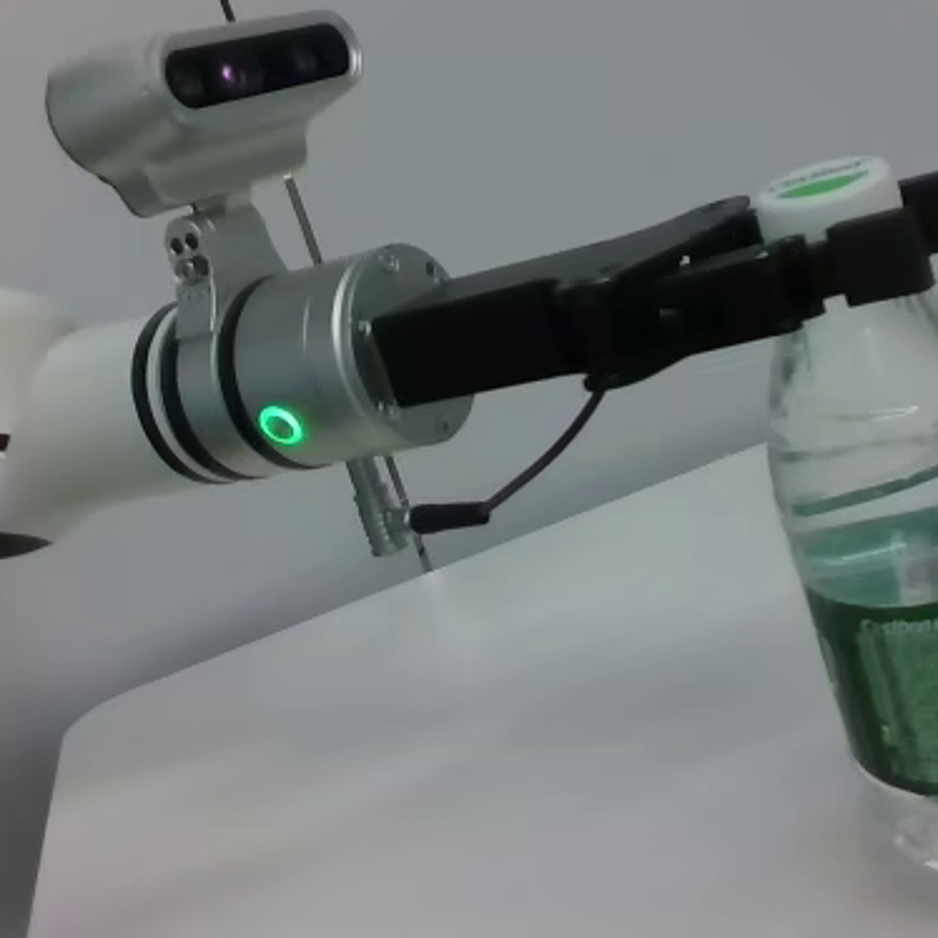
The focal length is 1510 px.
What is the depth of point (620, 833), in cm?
50.7
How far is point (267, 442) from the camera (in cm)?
41.8
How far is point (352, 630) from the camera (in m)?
0.740
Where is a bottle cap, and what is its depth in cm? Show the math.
Position in the image: (811, 199)
Endpoints: (761, 224), (891, 172)
Apparent span = sqrt((891 - 761)**2 + (224 - 172)**2) = 140 px
Real span ~ 3.4 cm
Depth = focal length * real span / apparent span = 1510 * 3.4 / 140 = 36.7 cm
